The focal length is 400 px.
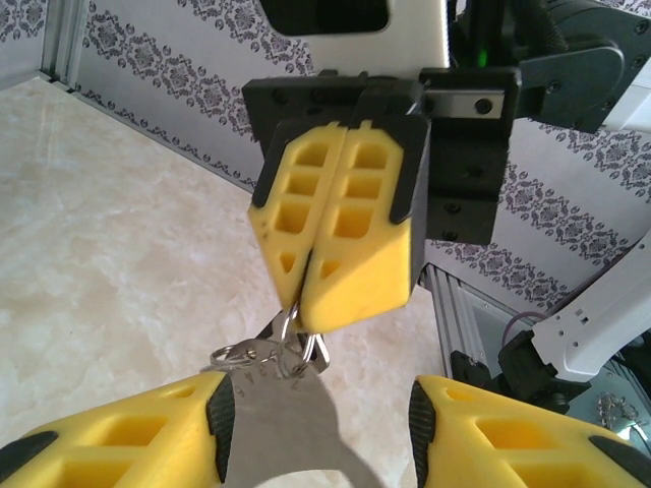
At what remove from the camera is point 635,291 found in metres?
0.395

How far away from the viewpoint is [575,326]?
0.433 m

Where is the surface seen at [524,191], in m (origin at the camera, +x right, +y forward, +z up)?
(0.352, 0.681, 0.095)

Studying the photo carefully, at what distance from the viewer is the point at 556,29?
0.187m

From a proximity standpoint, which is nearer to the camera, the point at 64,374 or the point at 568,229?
the point at 64,374

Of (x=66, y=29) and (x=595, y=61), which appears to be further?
(x=66, y=29)

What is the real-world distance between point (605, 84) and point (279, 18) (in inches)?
6.60

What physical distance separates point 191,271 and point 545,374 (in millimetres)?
416

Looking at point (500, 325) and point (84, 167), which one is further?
point (500, 325)

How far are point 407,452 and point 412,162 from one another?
1.357ft

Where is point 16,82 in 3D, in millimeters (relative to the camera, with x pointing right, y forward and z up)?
(-420, 550, 229)

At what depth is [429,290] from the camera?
2.395 feet

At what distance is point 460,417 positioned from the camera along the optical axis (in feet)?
0.231

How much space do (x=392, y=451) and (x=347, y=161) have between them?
39.9cm

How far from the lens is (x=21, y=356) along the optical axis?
0.314m

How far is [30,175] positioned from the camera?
443mm

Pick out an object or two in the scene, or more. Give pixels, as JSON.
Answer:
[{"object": "keyring", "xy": [288, 322]}]

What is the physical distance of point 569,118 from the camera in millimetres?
214
